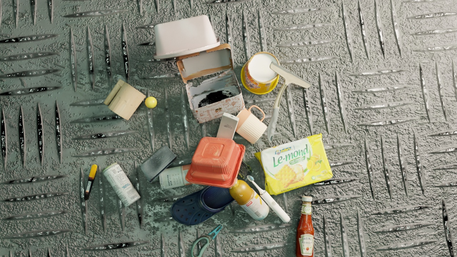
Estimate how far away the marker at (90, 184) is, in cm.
111.6
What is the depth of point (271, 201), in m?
1.08
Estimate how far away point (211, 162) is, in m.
1.01
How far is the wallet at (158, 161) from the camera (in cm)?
109.6
